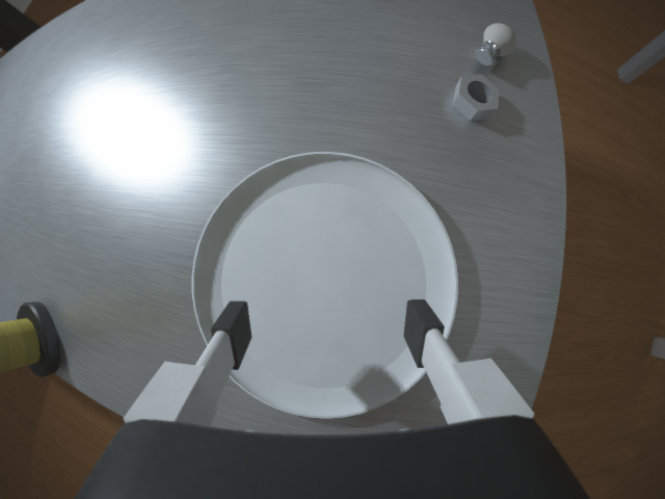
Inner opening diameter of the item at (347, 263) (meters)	0.179
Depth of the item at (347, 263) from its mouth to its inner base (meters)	0.010
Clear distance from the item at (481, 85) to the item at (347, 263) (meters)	0.079
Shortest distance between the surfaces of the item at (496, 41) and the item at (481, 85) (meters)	0.020
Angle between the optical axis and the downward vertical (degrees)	5
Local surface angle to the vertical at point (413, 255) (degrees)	90
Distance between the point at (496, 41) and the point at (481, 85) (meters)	0.049
